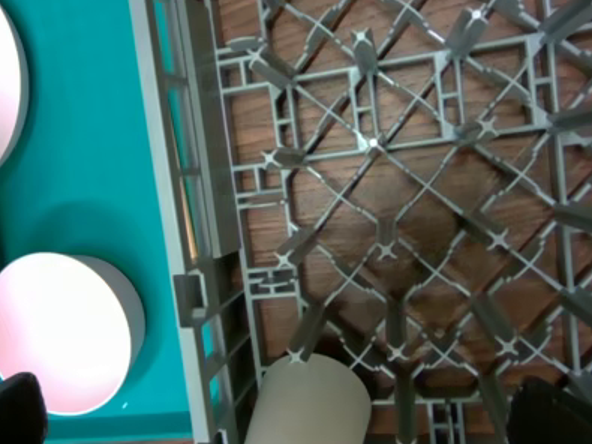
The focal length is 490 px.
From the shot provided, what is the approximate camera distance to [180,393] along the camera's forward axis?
371 mm

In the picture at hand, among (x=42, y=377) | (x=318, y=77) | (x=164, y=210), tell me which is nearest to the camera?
(x=164, y=210)

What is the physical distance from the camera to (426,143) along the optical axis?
307mm

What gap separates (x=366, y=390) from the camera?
32.3 cm

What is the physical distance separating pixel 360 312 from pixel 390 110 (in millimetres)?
135

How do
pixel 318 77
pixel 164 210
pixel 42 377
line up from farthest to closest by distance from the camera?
1. pixel 42 377
2. pixel 318 77
3. pixel 164 210

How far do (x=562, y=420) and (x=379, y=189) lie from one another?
248 millimetres

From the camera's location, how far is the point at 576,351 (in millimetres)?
301

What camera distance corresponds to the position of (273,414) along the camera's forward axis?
27.2 centimetres

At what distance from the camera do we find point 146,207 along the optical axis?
362mm

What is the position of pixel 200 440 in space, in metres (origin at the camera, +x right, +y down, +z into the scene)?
(-0.053, 0.119, 0.263)

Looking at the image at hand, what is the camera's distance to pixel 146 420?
1.230 feet

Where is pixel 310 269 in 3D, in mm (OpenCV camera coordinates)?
(10, 33, 337)

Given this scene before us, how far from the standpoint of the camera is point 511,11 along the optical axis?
28.5 centimetres

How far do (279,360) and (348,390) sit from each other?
1.89 inches

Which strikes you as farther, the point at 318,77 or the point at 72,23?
the point at 72,23

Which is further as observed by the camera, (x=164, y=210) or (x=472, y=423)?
(x=472, y=423)

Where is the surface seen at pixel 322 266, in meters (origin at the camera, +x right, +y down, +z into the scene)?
(0.018, 0.030, 0.335)

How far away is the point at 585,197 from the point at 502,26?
113mm

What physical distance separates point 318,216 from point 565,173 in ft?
0.499

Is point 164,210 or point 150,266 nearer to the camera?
point 164,210

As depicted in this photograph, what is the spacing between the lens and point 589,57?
276 mm

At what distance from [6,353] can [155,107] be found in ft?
0.769
